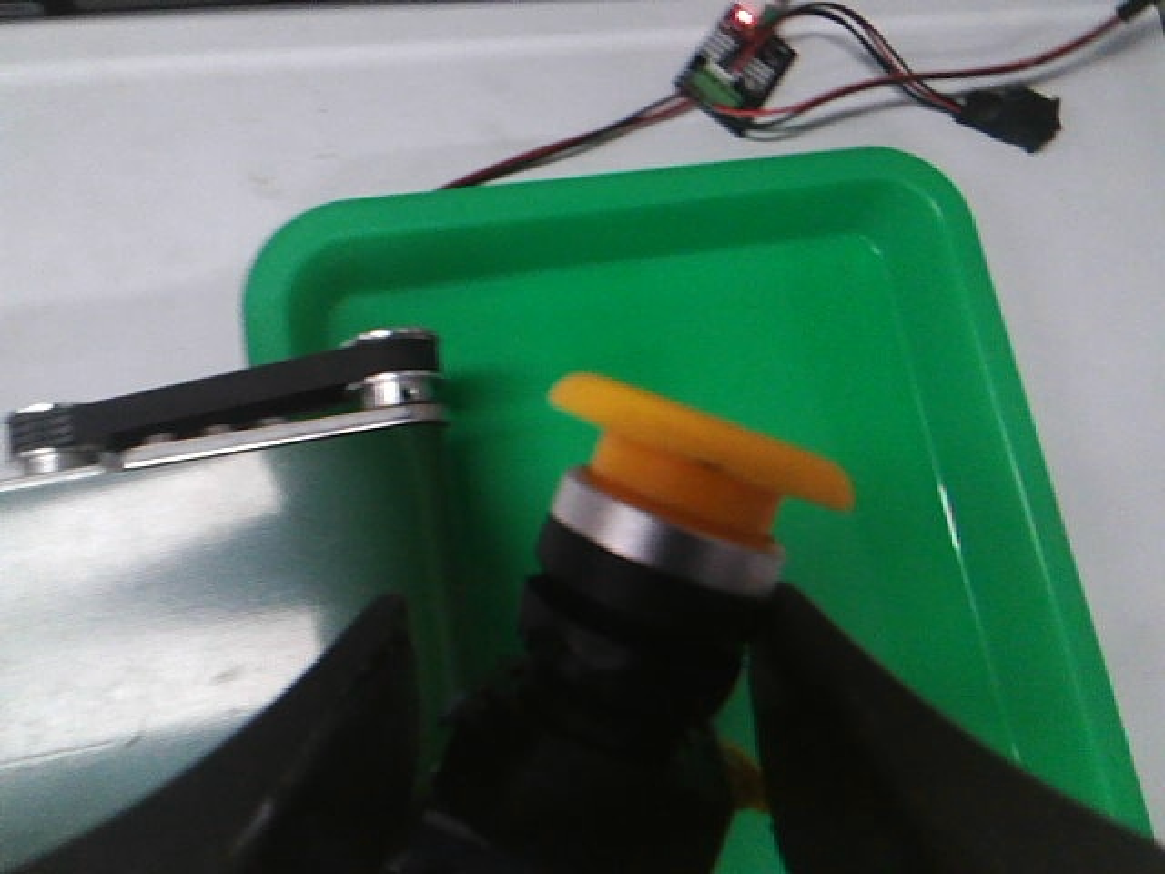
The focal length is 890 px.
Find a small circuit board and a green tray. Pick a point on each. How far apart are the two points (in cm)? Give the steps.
Small circuit board: at (738, 64), depth ≈ 35.0 cm
Green tray: at (807, 299), depth ≈ 34.2 cm
Offset across the image ≈ 9.5 cm
Depth offset = 35.0 − 34.2 = 0.8 cm
Straight-line distance = √(offset across the image² + depth offset²) = √(9.5² + 0.8²) = 9.5 cm
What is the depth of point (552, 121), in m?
0.342
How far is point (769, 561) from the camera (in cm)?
10.4
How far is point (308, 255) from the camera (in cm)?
28.3
